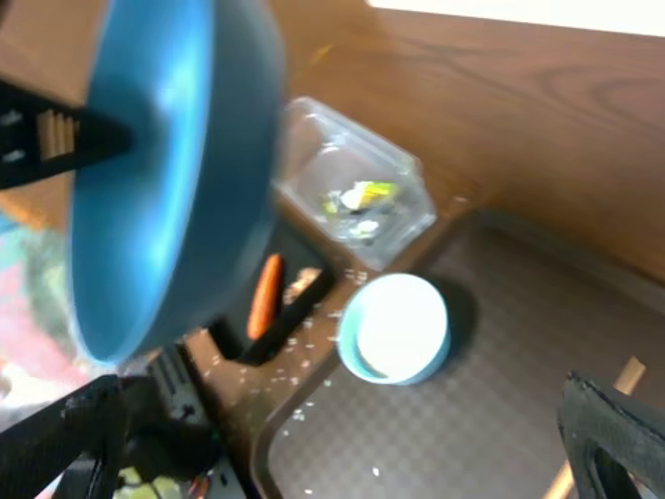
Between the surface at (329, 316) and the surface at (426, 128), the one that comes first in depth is the surface at (329, 316).
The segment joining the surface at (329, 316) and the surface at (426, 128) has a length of 32.4 cm.
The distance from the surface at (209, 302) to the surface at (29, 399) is 110.2 cm.
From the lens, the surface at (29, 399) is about 102.5 cm away.
